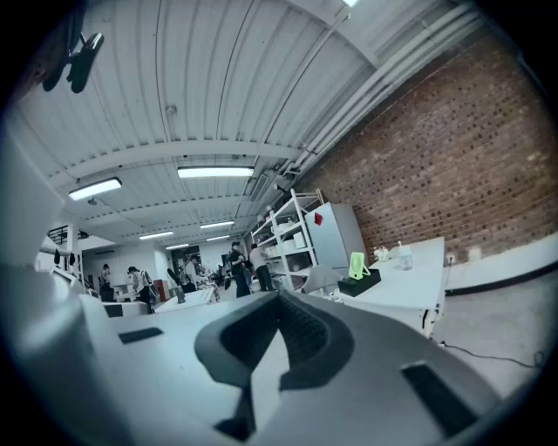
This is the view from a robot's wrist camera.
<question>From where the camera sits, does the spot at <369, 307> lie nearer than the spot at <371, 189>? Return a boolean.</question>
<answer>True</answer>
<question>How far back from the lens is the spot at <318, 175>? [m] Round it.</question>
<answer>2.5m</answer>
<question>How far is the spot at <176, 128> from me, looking through this camera? [m] Round it.</question>
<answer>1.3m</answer>
<question>Say the depth of the spot at <184, 150>. [m] Round it.</question>
<answer>1.6m</answer>
<question>From this vantage point, how far off is the spot at <321, 284>? [m] Round it.</question>
<answer>1.6m</answer>
<question>How much distance separates the camera from the spot at <391, 255>? [m] Round it.</question>
<answer>1.1m</answer>
